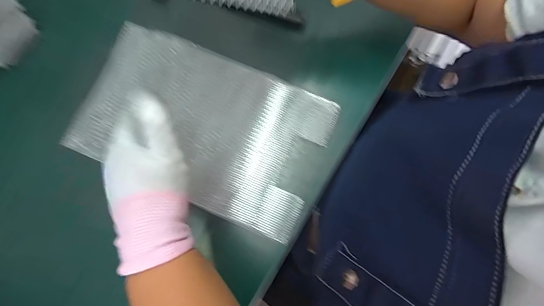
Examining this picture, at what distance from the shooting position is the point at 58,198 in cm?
45.9

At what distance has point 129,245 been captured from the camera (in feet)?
0.71

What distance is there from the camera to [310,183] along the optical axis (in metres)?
0.38

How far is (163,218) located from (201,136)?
0.19 m

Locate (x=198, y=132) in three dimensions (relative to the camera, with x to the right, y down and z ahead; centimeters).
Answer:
(-9.9, -2.8, 39.2)

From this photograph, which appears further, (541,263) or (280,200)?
(280,200)

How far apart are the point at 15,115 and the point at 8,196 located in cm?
14.0

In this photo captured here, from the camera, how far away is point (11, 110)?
47.5 cm

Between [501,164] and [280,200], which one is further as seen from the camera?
[280,200]

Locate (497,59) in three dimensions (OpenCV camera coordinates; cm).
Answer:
(16.1, -6.7, 20.7)

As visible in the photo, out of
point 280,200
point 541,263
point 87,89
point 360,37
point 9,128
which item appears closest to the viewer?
point 541,263

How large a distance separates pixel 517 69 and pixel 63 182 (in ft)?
1.94

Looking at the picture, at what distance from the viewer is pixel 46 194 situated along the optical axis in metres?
0.46

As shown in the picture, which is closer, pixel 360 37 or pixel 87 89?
pixel 360 37

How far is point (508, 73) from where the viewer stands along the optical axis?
0.635 ft

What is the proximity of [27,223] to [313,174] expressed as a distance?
0.41 m

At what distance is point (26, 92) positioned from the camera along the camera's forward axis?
490 millimetres

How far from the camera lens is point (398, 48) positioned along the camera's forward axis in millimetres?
405

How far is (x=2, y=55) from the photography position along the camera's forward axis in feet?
1.37

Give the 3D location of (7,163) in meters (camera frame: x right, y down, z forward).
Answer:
(-0.410, 0.016, 0.448)

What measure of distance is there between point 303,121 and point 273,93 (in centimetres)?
5.8

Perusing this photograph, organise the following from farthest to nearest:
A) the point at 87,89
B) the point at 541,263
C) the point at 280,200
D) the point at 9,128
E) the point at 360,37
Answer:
the point at 87,89, the point at 9,128, the point at 360,37, the point at 280,200, the point at 541,263

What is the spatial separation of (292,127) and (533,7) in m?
0.26
